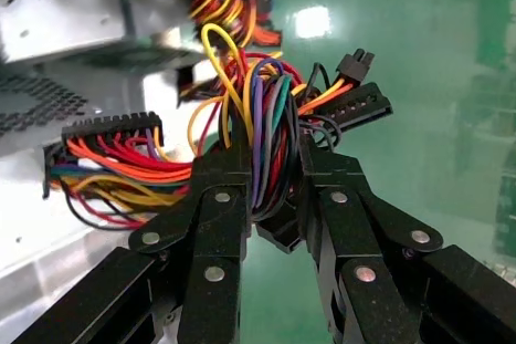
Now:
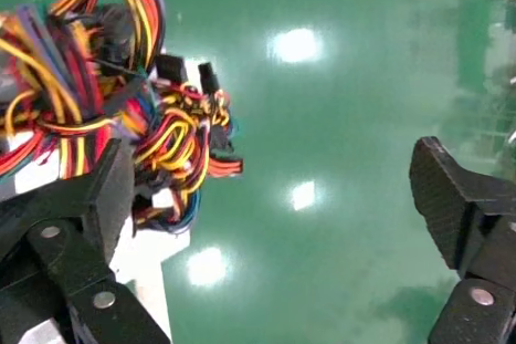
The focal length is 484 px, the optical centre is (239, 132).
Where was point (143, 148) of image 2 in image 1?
[197, 1]
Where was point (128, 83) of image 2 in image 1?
out of view
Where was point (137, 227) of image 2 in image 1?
[181, 99]
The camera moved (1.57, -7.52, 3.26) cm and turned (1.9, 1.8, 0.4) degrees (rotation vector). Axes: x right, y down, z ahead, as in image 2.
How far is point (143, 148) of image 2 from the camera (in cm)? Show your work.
In image 1: (197, 1)
Lens distortion: small
Corrected for the turn = (197, 1) rotated by (-1.9, -1.8, -0.4) degrees = (181, 18)
Disparity in y = 18 - 148 = -130 px
Pixels from centre = 18 - 132 = -114 px
Depth = (focal length · move down - pixels from centre · move ahead) / disparity = (484 · (-7.52) - (-114) · 3.26) / (-130) = (-3639.68 - (-371.64)) / (-130) = -3268.04 / (-130) = 25.1 cm
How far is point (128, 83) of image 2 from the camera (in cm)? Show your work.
In image 1: out of view, so can't triangulate
Estimated depth ≈ 24.3 cm
